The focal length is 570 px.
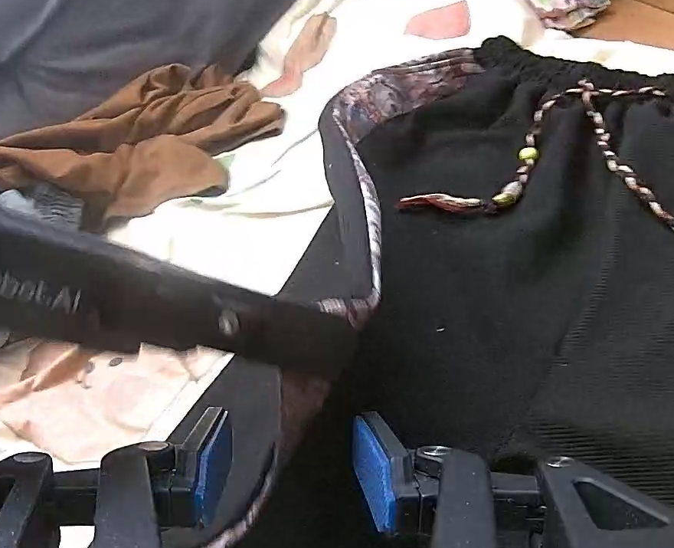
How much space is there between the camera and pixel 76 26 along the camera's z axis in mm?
602

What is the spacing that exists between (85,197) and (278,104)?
213 millimetres

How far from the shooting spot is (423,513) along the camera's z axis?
0.293ft

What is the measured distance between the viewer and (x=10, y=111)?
60.8cm

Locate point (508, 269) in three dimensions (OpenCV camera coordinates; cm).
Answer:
(9.5, -0.3, 30.6)

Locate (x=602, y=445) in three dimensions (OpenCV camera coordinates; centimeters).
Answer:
(11.1, 7.0, 21.2)

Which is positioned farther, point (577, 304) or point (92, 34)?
point (92, 34)

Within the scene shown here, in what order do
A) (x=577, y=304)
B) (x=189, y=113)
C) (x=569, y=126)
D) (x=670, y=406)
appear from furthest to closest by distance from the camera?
(x=189, y=113) → (x=569, y=126) → (x=577, y=304) → (x=670, y=406)

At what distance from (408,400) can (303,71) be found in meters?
0.457

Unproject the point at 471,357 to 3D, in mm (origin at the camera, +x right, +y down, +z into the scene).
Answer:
(67, 41, 278)

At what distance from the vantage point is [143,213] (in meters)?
0.528

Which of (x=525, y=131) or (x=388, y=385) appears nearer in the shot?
(x=388, y=385)

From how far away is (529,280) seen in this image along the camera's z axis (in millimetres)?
296

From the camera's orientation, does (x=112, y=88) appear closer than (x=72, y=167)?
No

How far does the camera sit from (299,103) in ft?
1.889

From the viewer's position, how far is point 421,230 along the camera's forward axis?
1.192 feet

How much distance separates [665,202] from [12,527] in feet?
1.076

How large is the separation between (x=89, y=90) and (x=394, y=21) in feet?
1.224

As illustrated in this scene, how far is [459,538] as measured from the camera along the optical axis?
0.068 meters

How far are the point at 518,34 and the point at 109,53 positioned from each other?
473 millimetres

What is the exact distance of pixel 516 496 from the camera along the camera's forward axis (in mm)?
85

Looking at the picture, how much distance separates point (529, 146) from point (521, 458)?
0.244 m

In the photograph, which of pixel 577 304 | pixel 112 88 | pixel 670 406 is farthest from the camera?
pixel 112 88
